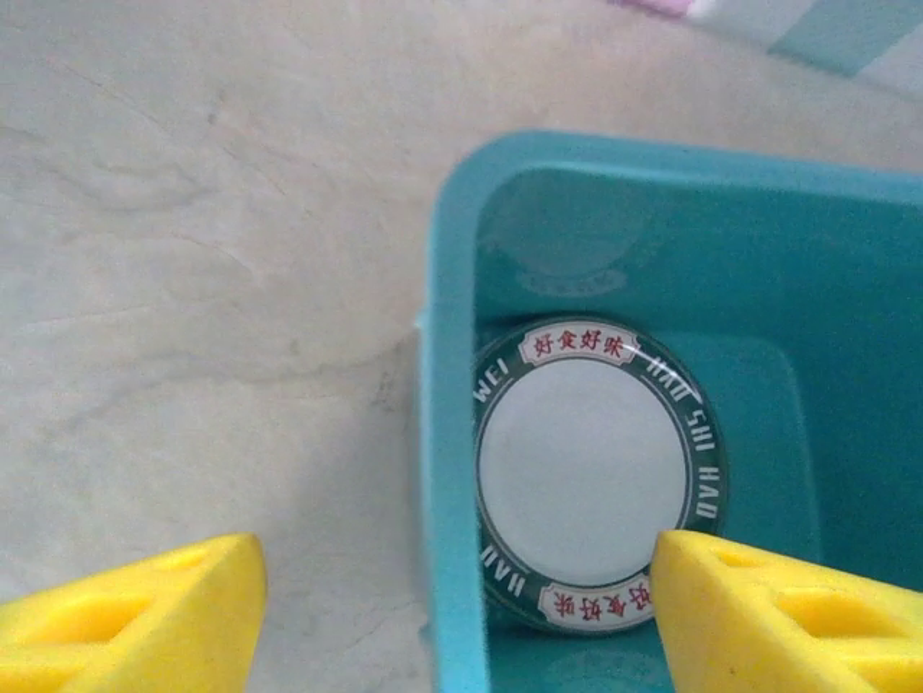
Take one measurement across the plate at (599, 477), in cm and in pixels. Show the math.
True size: about 17.8 cm
Opposite edges: (598, 317), (604, 632)
Size in the image = sqrt((604 - 598)^2 + (632 - 317)^2) = 315 px
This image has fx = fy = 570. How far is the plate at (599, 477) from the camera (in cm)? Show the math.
Depth = focal length * true size / size in the image = 570 * 17.8 / 315 = 32.2 cm
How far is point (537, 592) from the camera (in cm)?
30.9
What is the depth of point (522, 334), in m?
0.333
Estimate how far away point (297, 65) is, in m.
0.378
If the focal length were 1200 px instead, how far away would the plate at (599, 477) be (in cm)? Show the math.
Depth = focal length * true size / size in the image = 1200 * 17.8 / 315 = 67.8 cm
